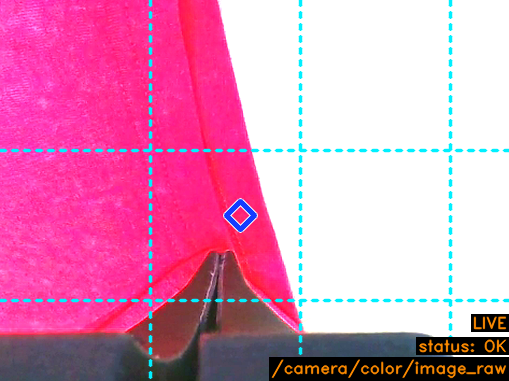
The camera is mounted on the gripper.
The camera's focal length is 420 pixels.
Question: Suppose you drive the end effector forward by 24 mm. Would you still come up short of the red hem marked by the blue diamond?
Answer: no

